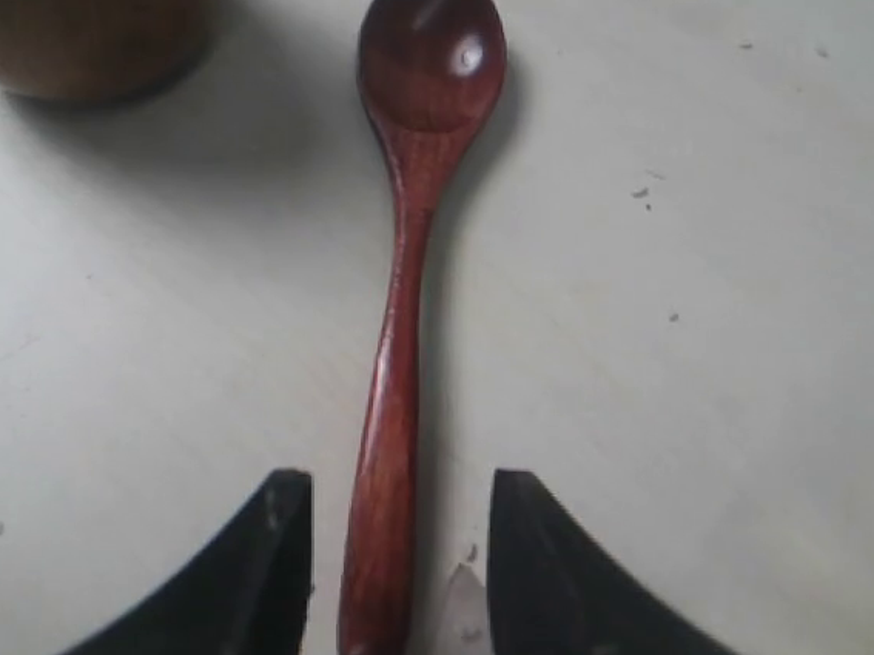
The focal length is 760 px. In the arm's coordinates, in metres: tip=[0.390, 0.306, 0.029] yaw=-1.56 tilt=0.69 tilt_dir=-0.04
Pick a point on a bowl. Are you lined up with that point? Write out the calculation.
Bowl: pixel (53, 40)
Going straight down, the gripper lands at: (394, 535)
Gap right in the picture ~ -0.077 m
Gap up in the picture ~ 0.103 m
Picture right, in the arm's axes = (cos(yaw), sin(yaw)) = (cos(-1.56), sin(-1.56)) = (0.011, -1.000)
Picture up, in the arm's axes = (-sin(yaw), cos(yaw)) = (1.000, 0.011)
Move = gap right * picture right + gap up * picture up = -0.077 * (0.011, -1.000) + 0.103 * (1.000, 0.011) = (0.102, 0.078) m
Goal = tip + move = (0.390, 0.306) + (0.102, 0.078) = (0.492, 0.384) m
Distance to move = sqrt(0.102**2 + 0.078**2) = 0.128 m
Lined up (within 0.02 m)? 0.128 >= 0.02, so no
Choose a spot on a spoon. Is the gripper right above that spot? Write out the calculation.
Spoon: pixel (433, 51)
Going straight down, the gripper lands at: (394, 535)
Gap right in the picture ~ 0.009 m
Gap up in the picture ~ 0.127 m
Picture right, in the arm's axes = (cos(yaw), sin(yaw)) = (cos(-1.56), sin(-1.56)) = (0.011, -1.000)
Picture up, in the arm's axes = (-sin(yaw), cos(yaw)) = (1.000, 0.011)
Move = gap right * picture right + gap up * picture up = 0.009 * (0.011, -1.000) + 0.127 * (1.000, 0.011) = (0.127, -0.008) m
Goal = tip + move = (0.390, 0.306) + (0.127, -0.008) = (0.517, 0.298) m
Distance to move = sqrt(0.127**2 + (-0.008)**2) = 0.127 m
Lined up (within 0.02 m)? 0.127 >= 0.02, so no
